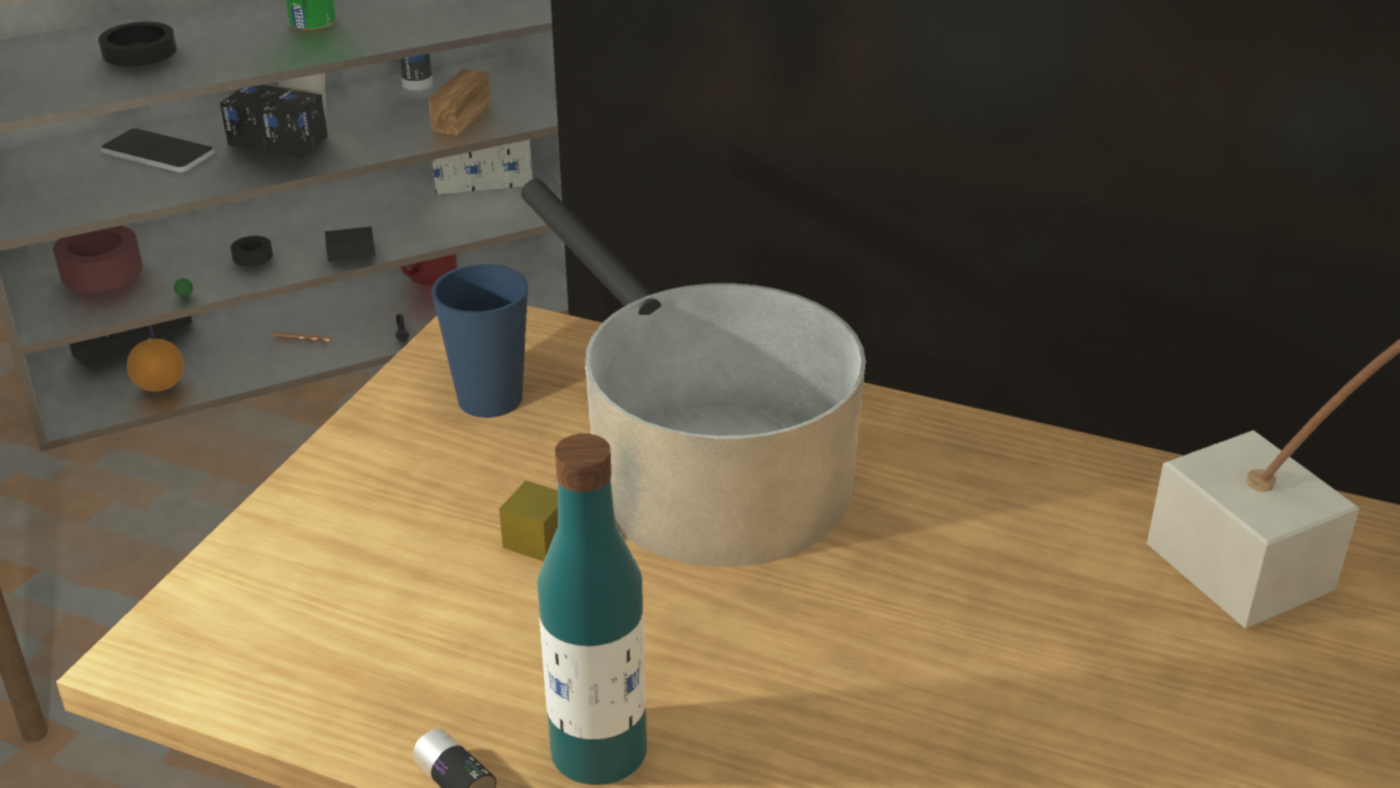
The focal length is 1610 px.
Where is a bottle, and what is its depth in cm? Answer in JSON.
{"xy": [592, 625], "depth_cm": 89.7}
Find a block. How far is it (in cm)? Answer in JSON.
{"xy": [530, 520], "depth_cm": 112.3}
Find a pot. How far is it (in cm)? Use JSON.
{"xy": [718, 389], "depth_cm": 128.0}
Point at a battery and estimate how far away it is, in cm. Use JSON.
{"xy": [450, 762], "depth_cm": 95.3}
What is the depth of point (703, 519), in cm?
111.1
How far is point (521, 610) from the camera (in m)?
1.099
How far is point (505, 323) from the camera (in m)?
1.230
